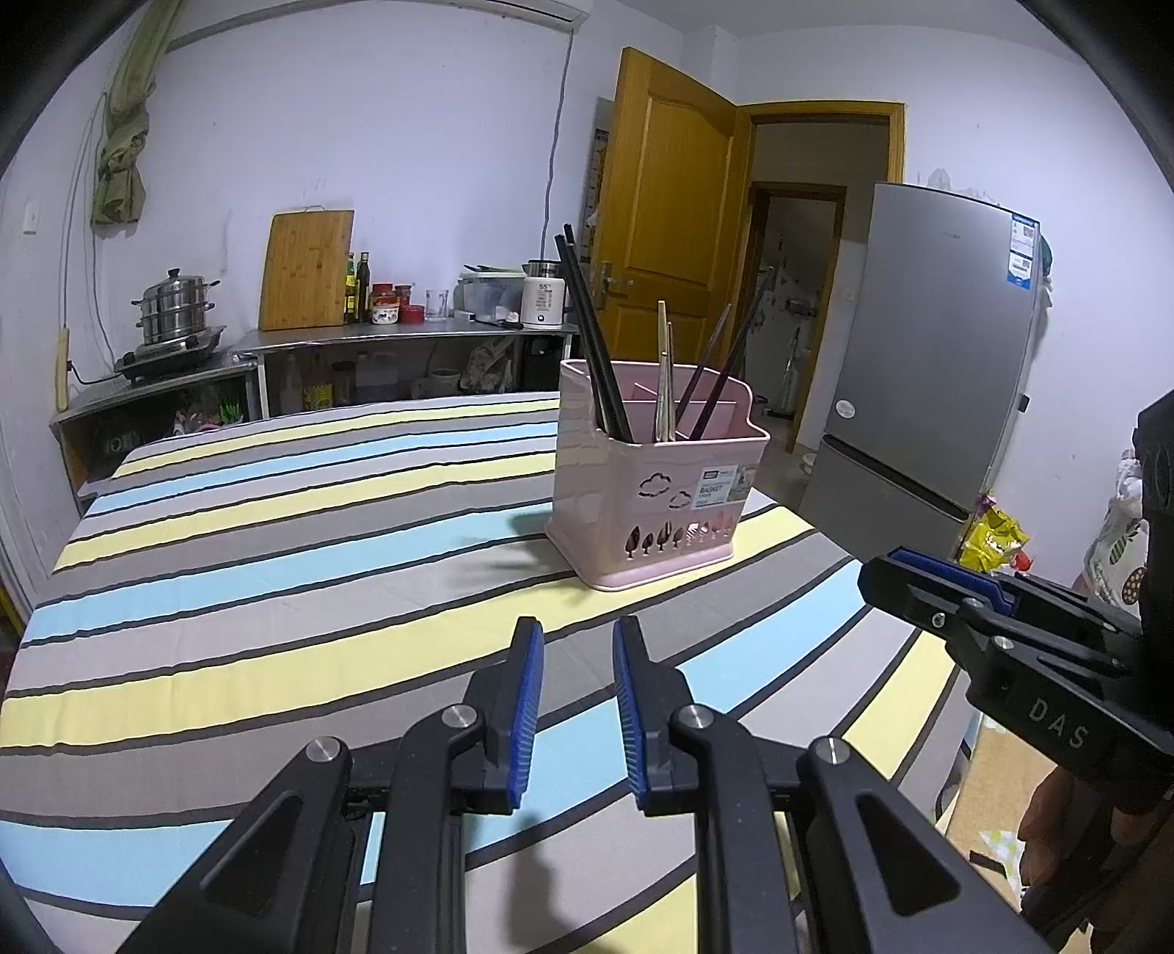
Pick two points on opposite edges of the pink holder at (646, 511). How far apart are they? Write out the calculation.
Real size ≈ 15.4 cm
Edges: (555, 469), (750, 488)
Size in pixels = √((750 − 555)² + (488 − 469)²) = 196 px
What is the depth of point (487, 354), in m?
1.623
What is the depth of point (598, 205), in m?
1.406
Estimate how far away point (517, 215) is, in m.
1.558
